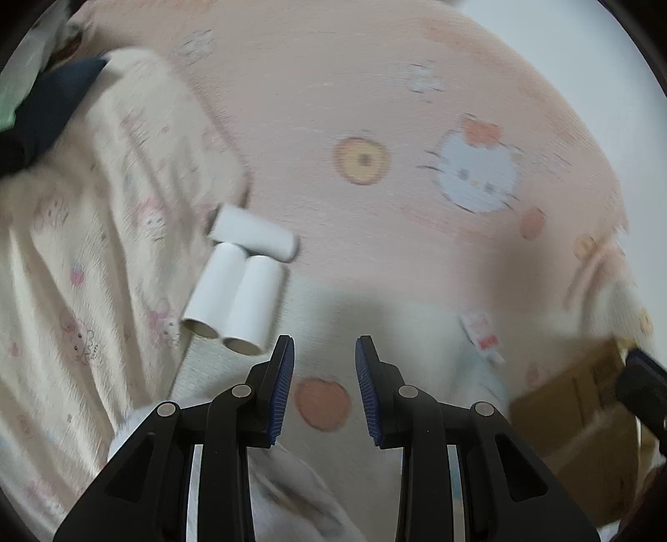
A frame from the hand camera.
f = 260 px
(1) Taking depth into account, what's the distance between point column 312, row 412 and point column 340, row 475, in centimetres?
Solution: ~7 centimetres
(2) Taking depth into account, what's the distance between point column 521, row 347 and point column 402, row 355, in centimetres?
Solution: ~26 centimetres
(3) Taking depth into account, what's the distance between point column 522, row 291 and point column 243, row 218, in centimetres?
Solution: ~50 centimetres
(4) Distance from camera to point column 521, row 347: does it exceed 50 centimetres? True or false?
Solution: false
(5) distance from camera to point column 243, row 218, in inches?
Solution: ~10 inches
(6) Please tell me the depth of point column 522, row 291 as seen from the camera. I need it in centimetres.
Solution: ~40 centimetres
